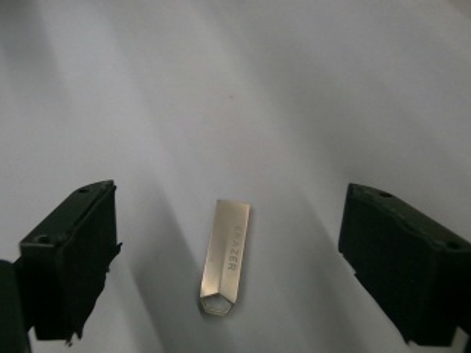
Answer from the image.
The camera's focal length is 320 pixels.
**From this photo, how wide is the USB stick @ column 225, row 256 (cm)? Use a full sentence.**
The width of the USB stick @ column 225, row 256 is 1.2 centimetres.

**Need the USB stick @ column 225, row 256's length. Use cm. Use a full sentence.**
The true length of the USB stick @ column 225, row 256, not its pixel size, is 3.8 centimetres.

